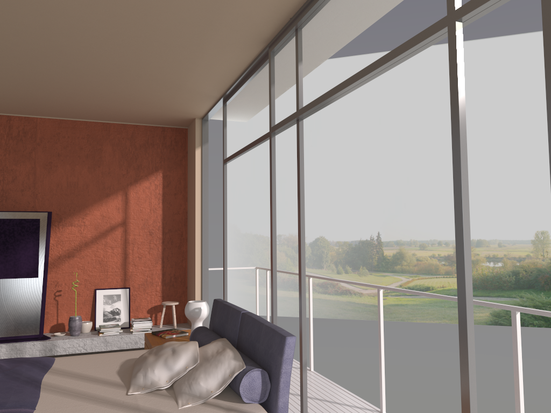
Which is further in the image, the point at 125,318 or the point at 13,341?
the point at 125,318

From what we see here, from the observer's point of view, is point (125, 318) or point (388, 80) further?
point (388, 80)

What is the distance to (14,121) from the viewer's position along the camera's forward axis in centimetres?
632

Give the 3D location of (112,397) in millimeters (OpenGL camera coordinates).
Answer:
(-944, -1103, -2758)

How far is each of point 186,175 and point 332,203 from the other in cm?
1656

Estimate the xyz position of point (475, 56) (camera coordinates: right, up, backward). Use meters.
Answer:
(9.00, 6.77, -21.48)

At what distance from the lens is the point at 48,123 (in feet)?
21.2

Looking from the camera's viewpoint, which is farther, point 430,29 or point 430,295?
point 430,295

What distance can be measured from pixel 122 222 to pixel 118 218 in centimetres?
8

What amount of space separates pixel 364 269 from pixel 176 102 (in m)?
17.9

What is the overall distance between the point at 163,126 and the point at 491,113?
59.8 feet

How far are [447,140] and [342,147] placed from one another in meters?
4.79

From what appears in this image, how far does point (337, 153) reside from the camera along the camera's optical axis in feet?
76.2

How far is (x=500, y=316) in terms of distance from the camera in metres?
20.5

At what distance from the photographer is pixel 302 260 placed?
139 inches

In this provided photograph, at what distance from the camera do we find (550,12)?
1.63 metres

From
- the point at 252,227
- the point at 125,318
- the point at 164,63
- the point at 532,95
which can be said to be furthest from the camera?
the point at 252,227

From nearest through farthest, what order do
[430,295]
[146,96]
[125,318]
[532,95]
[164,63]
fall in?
[430,295]
[164,63]
[146,96]
[125,318]
[532,95]

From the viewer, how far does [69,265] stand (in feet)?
21.1

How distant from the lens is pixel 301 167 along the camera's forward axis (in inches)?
141

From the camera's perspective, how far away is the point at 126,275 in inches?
263

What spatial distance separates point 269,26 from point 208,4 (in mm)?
571

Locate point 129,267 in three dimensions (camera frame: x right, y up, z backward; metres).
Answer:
(-2.05, -0.86, -6.71)
